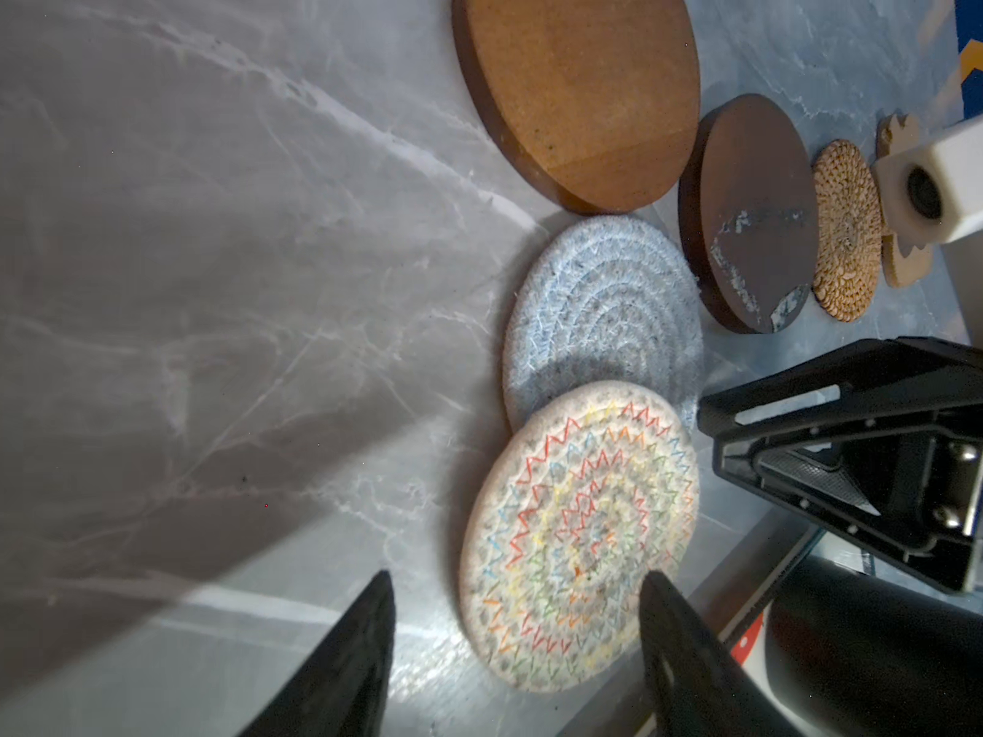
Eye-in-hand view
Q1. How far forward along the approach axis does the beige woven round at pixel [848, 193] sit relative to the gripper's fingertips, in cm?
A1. About 22.1 centimetres.

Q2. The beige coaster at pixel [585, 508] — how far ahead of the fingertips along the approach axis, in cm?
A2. About 4.6 centimetres.

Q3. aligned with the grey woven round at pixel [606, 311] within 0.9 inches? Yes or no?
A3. No.

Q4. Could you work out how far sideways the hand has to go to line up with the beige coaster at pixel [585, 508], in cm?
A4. Right 2.4 centimetres.

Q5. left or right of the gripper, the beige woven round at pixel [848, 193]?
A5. Right.

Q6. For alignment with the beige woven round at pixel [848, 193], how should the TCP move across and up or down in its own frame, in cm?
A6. Right 21.6 centimetres and up 5.9 centimetres.

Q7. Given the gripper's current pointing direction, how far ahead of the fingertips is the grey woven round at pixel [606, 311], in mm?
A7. About 86 millimetres.

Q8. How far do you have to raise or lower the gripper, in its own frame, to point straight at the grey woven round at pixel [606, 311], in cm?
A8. Up 3.4 centimetres.

